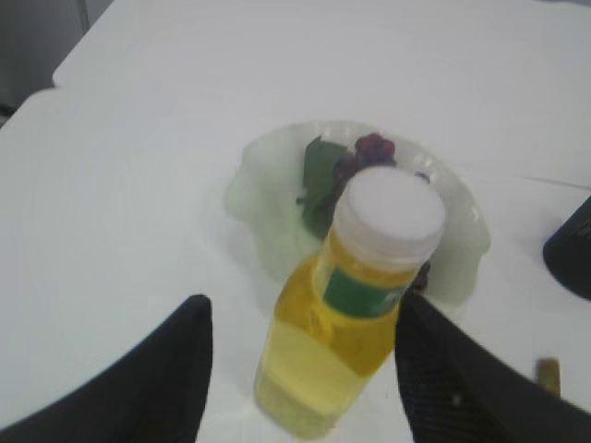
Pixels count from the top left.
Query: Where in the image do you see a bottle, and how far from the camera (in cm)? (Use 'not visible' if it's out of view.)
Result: column 346, row 305, 19.8 centimeters
